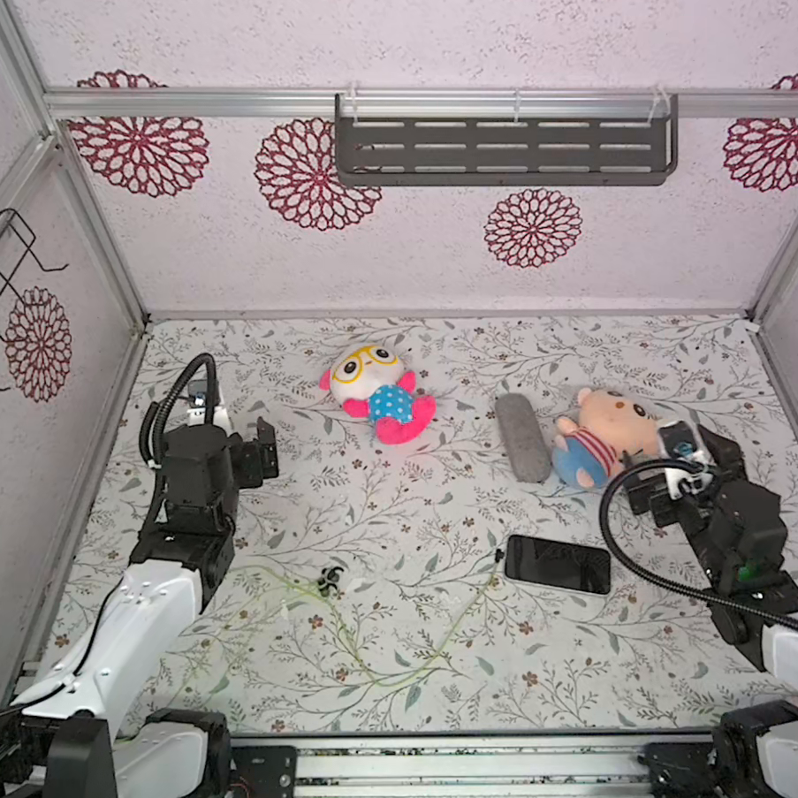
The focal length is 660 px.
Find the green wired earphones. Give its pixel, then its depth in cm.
(328, 583), 89.8 cm
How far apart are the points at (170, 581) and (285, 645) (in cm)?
33.3
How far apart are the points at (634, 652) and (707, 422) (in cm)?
41.6
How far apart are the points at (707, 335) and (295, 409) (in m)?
0.758
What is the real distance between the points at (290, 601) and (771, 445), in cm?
78.4
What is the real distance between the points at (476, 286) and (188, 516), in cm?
75.1
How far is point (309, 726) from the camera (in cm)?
79.5
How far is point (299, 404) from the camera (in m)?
1.111
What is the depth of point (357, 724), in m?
0.798
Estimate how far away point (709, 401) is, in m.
1.119
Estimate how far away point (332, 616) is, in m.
0.882
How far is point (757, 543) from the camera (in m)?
0.619
